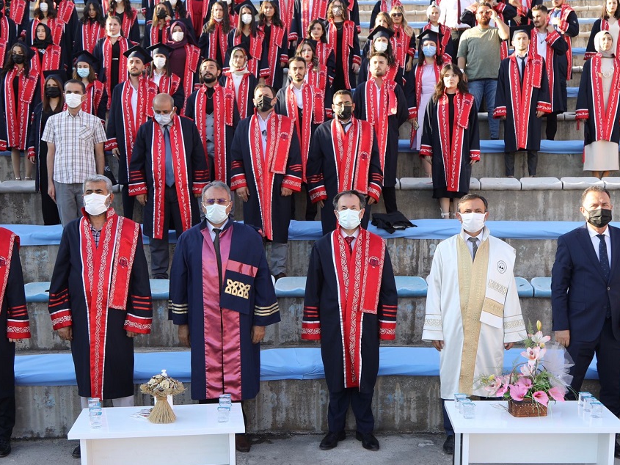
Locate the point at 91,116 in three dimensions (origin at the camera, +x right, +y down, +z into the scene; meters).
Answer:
(-1.90, -1.00, 6.63)

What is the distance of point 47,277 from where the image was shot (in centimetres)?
625

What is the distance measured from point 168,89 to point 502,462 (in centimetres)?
495

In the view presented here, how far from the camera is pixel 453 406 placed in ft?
14.4

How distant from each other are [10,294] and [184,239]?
1.20 meters

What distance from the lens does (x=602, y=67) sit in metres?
7.93

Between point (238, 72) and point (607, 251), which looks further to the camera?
point (238, 72)

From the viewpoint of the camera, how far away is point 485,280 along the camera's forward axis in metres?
4.76

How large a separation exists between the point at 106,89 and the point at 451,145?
393 centimetres

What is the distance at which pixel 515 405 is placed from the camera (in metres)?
4.23

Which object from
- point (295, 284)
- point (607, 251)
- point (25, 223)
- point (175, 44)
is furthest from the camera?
point (175, 44)

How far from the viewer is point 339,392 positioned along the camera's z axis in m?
5.02

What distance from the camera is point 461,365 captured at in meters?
4.82

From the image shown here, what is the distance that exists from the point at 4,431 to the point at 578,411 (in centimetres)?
355

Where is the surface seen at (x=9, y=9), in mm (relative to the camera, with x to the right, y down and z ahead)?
(-4212, -3128, 10628)

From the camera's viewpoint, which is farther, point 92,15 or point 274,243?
point 92,15

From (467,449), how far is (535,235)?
2698 millimetres

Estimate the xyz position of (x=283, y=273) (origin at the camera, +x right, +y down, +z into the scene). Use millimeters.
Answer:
(-219, 335, 6389)

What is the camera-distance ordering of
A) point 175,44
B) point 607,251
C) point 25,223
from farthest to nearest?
1. point 175,44
2. point 25,223
3. point 607,251

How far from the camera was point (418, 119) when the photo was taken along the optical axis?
26.7ft

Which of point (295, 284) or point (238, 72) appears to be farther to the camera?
point (238, 72)

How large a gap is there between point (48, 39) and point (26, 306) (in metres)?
4.78

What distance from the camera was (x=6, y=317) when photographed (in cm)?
500
